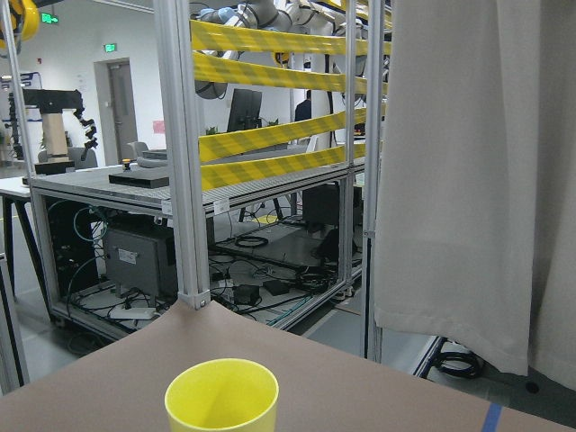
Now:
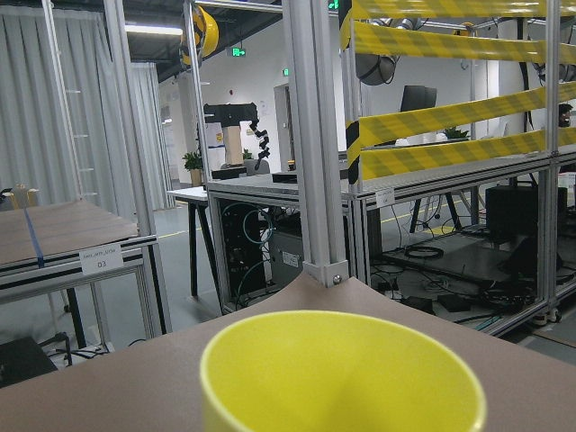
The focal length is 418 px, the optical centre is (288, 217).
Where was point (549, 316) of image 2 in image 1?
[346, 292]
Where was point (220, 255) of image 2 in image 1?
[46, 255]
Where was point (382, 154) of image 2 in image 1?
[218, 168]
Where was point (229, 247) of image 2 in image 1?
[56, 245]
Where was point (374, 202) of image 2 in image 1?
[212, 211]
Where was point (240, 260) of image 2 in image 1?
[70, 258]
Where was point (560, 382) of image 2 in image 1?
[325, 356]
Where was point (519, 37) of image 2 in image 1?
[326, 70]
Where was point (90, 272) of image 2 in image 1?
out of view
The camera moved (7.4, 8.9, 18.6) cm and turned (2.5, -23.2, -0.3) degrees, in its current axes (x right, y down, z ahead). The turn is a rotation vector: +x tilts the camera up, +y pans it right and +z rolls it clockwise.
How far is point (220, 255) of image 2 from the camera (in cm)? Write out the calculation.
In image 1: (46, 255)
Lens distortion: small
Corrected for the turn = (46, 255) rotated by (-2.5, 23.2, 0.3) degrees = (237, 267)
Disparity in x = 237 - 220 = 17 px
Pixels from centre = 237 - 288 = -51 px
Depth = (focal length * move right - pixels from centre * move ahead) / disparity = (418 * 7.4 - (-51) * 18.6) / 17 = (3093.2 - (-948.6)) / 17 = 4041.8 / 17 = 237.8 cm
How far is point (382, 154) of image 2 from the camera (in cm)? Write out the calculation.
In image 1: (218, 168)
Lens distortion: small
Corrected for the turn = (218, 168) rotated by (-2.5, 23.2, 0.3) degrees = (390, 186)
Disparity in y = 186 - 154 = 32 px
Pixels from centre = 186 - 217 = -31 px
Depth = (focal length * move down - pixels from centre * move ahead) / disparity = (418 * 8.9 - (-31) * 18.6) / 32 = (3720.2 - (-576.6)) / 32 = 4296.8 / 32 = 134.3 cm
